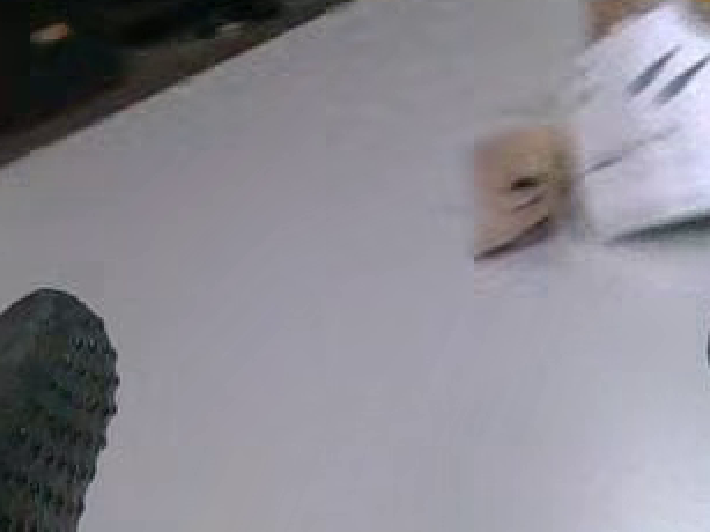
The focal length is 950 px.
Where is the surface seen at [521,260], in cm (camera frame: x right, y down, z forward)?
(8.3, -0.3, 47.1)

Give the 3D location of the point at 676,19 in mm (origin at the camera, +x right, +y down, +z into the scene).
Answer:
(165, -127, 485)

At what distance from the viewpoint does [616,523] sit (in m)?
0.304

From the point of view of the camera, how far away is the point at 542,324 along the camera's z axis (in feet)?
1.364

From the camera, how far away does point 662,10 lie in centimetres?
48.8

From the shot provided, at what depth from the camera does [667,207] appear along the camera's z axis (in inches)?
17.73

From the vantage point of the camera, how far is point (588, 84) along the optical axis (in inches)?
19.33

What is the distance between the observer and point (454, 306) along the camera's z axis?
446 millimetres

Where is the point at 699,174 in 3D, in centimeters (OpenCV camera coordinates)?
(16.5, -4.4, 45.2)

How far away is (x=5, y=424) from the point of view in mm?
74

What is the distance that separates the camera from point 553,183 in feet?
1.703

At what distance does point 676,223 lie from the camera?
47.1cm
